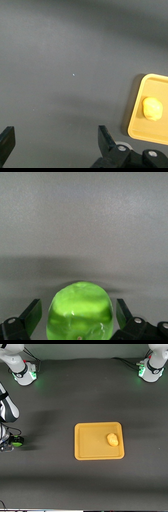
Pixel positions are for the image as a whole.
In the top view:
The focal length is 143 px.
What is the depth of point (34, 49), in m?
0.542
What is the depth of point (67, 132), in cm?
58.9
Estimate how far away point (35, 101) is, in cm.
57.2
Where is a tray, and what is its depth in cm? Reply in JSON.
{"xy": [136, 119], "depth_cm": 57.6}
